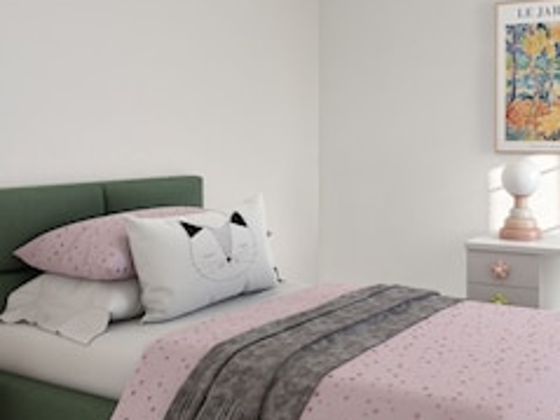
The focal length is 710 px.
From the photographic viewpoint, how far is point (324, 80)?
16.9ft

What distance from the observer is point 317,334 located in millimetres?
2499

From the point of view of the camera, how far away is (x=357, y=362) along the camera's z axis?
2.22 metres

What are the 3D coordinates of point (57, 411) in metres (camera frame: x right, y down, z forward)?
(-0.76, 0.71, 2.79)

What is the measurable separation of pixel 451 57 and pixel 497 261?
1.48 metres

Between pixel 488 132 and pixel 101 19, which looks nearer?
pixel 101 19

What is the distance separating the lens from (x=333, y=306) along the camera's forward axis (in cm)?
288

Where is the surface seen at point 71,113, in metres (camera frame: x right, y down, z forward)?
(-0.95, -0.47, 3.57)

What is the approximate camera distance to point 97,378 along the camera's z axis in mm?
2716

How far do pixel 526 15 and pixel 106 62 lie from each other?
96.6 inches

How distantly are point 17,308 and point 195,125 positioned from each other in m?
1.50

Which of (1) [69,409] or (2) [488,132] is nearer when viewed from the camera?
(1) [69,409]

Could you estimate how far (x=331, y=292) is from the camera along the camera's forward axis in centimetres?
313

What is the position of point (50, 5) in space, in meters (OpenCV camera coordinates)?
(-1.02, -0.95, 3.45)

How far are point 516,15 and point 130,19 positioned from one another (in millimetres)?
2275

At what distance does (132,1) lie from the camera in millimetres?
3790

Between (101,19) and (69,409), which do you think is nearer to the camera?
(69,409)

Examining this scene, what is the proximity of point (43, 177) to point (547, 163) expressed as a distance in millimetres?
2799

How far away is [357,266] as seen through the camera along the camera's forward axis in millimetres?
5088

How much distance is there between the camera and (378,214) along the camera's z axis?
494 centimetres

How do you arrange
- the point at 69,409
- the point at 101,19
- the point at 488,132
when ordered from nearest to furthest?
the point at 69,409 → the point at 101,19 → the point at 488,132

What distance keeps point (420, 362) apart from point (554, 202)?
2.41m

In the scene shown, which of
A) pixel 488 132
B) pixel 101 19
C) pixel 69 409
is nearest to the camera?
pixel 69 409
